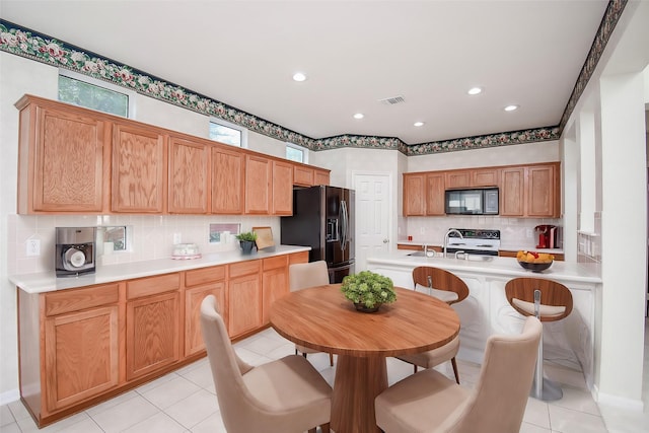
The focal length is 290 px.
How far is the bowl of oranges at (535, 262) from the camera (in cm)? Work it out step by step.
Edge pixels: (516, 256), (554, 260)
Physical size ≈ 31.6 cm
Size in pixels = √((554 − 516)² + (260 − 256)²) = 38 px
Depth = focal length × physical size ÷ size in pixels = 290 × 31.6 ÷ 38 = 241.2 cm
